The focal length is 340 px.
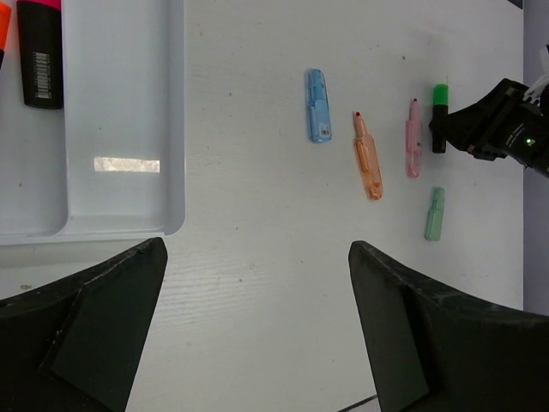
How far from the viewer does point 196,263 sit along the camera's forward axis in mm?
330

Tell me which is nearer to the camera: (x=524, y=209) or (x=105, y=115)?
(x=105, y=115)

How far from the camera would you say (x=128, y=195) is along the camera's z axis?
295 mm

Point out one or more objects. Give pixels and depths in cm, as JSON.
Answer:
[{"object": "pink-capped highlighter", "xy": [40, 56], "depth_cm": 24.6}, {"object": "blue marker", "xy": [318, 117], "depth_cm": 39.0}, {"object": "white tray", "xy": [120, 103], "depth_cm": 29.1}]

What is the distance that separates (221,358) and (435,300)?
310 millimetres

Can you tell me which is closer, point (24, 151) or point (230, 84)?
point (24, 151)

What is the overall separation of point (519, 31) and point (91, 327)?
0.892 metres

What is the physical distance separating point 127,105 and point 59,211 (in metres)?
0.106

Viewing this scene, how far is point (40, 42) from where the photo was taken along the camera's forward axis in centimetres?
24.5

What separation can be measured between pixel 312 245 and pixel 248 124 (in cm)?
16.1

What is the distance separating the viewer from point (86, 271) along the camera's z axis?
0.339 ft

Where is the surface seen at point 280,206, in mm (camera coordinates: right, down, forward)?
(14, -3, 380)

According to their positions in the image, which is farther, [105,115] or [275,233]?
[275,233]

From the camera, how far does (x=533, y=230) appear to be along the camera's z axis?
0.723 m

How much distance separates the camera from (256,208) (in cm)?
36.5

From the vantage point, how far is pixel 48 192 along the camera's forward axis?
26.3cm

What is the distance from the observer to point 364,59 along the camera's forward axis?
1.462 ft

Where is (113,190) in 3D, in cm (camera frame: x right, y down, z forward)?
(-13.3, -1.6, 28.8)
